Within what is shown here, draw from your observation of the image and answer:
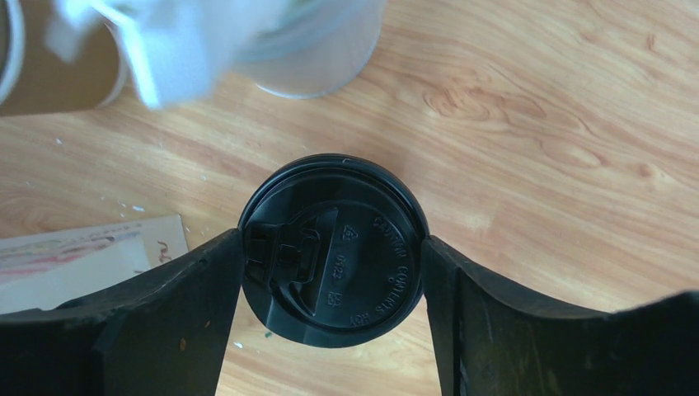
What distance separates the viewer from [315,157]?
0.147 m

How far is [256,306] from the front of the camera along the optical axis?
0.501 feet

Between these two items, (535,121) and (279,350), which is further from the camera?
(279,350)

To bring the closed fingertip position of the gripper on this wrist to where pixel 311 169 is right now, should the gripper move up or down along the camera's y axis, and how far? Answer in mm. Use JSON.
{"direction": "up", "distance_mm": 29}

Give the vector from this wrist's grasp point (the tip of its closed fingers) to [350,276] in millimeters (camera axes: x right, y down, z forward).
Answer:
(8, 16, 1)

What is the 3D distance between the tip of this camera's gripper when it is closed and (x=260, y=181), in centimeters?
11.6

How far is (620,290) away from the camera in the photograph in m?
0.256

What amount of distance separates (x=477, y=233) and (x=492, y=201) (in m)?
0.024

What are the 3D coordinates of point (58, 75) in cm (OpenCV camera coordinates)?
(-14.4, -6.0, 17.5)

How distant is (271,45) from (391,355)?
0.796ft

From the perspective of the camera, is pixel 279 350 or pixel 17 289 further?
pixel 279 350

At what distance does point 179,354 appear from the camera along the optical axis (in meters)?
0.091

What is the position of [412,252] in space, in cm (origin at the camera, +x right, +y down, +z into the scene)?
(2.8, 2.4, 14.8)

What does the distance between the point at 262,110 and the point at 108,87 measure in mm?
97

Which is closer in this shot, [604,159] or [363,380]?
[604,159]

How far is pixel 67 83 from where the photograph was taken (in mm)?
185

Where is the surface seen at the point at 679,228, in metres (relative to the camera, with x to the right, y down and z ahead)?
(0.235, 0.023, 0.247)

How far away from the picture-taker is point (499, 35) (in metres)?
0.227

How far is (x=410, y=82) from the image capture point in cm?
23.4

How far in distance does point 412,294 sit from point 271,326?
0.207 ft

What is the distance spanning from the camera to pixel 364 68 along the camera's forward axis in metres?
0.232

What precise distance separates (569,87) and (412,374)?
0.769 feet

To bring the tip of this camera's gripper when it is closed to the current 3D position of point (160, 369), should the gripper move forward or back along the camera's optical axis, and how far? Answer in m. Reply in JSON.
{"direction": "back", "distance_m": 0.067}

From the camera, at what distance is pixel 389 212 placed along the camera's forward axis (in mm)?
145

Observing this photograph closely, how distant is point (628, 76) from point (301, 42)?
0.237 meters
